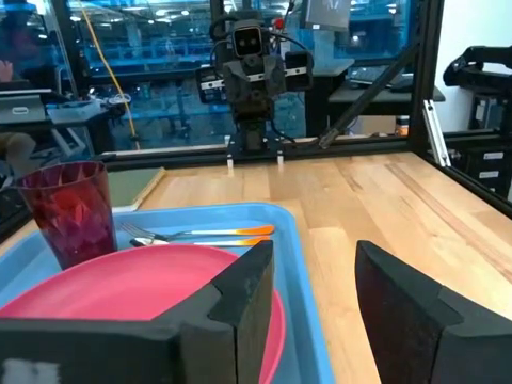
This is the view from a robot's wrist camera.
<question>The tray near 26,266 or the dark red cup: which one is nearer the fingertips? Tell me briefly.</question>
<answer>It's the dark red cup.</answer>
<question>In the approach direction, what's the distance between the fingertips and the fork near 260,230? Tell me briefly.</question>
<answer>About 32.6cm, forward only.</answer>
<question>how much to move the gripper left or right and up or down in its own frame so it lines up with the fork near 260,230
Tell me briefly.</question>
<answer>Go 3.9cm to the left and 15.0cm down.</answer>
